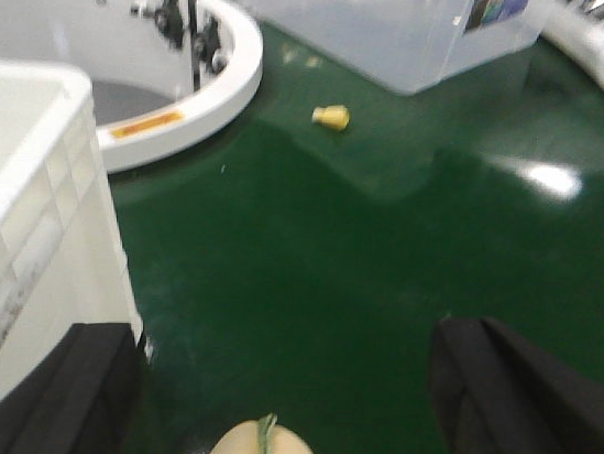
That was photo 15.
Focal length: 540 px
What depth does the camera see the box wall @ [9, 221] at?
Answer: Roughly 9in
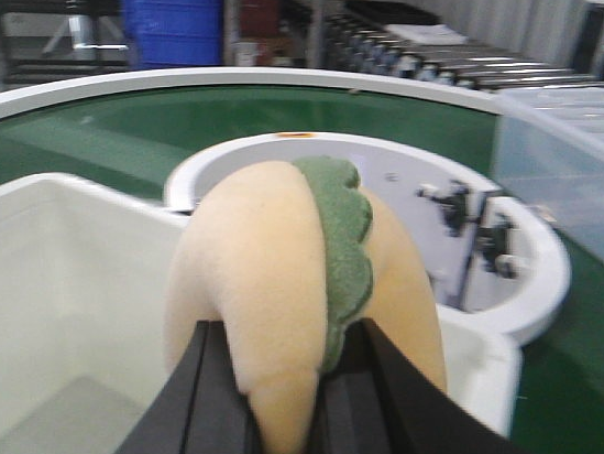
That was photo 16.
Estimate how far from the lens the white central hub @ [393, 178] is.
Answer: Roughly 44in
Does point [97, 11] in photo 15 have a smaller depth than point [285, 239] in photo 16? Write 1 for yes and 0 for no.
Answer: 0
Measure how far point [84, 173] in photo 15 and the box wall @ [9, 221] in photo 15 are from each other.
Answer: Roughly 3in
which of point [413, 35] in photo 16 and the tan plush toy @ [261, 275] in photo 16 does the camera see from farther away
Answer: Point [413, 35] in photo 16
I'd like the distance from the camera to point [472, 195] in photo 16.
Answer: Roughly 39in
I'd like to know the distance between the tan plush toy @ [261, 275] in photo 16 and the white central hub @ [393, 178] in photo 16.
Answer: Roughly 41in
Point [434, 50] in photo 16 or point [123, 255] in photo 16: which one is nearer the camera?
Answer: Point [123, 255] in photo 16
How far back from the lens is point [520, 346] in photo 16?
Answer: Roughly 26in
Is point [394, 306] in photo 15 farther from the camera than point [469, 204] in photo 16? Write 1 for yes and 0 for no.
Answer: 0
